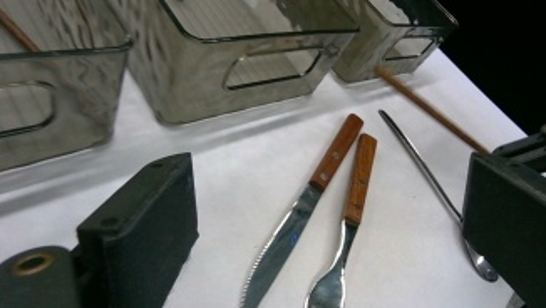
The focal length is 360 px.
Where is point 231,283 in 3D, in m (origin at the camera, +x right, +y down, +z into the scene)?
(-0.022, 0.071, 0.204)

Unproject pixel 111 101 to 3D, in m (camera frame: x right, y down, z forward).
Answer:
(-0.083, -0.027, 0.193)

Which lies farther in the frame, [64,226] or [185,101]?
[185,101]

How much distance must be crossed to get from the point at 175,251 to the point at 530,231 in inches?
3.10

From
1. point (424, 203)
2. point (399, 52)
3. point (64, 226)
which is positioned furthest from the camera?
point (399, 52)

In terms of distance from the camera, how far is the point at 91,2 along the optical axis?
19.2 centimetres

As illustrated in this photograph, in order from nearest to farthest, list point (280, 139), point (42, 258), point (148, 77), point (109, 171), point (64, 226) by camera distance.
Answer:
point (42, 258) → point (64, 226) → point (109, 171) → point (148, 77) → point (280, 139)

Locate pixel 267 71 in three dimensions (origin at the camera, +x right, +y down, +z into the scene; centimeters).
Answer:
(-0.5, -7.3, 32.2)

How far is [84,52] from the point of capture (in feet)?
0.52

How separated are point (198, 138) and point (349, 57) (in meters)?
0.18

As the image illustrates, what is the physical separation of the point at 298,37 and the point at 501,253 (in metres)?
0.19

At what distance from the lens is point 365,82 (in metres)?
0.38

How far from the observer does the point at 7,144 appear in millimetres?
177

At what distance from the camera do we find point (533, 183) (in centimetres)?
7.5

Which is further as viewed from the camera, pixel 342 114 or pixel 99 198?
pixel 342 114

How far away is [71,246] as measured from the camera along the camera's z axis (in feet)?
0.60

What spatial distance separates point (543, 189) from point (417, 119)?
33.3cm

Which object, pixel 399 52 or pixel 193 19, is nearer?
pixel 193 19

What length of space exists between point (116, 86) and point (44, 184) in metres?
0.06

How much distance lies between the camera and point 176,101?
0.23m

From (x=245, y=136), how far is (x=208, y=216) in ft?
0.24

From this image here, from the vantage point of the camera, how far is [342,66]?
1.164ft

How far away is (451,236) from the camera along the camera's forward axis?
0.30 meters
